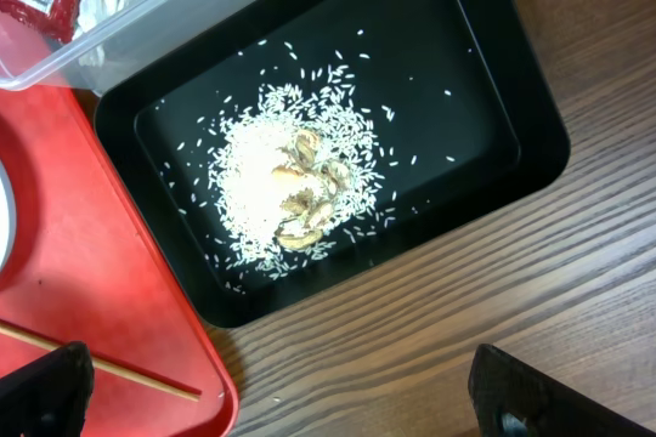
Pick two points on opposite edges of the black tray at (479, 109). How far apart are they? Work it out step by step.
Real size ≈ 27.2 cm
Edge pixels: (142, 215), (523, 36)
Size in pixels = √((523 − 142)² + (215 − 36)²) = 421 px
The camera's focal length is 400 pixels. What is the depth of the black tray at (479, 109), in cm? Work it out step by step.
Depth = focal length × real size / size in pixels = 400 × 27.2 / 421 = 25.8 cm
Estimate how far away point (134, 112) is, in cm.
29.2
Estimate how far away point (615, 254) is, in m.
0.286
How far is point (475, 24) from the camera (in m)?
0.261
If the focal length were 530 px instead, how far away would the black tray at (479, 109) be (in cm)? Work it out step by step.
Depth = focal length × real size / size in pixels = 530 × 27.2 / 421 = 34.2 cm
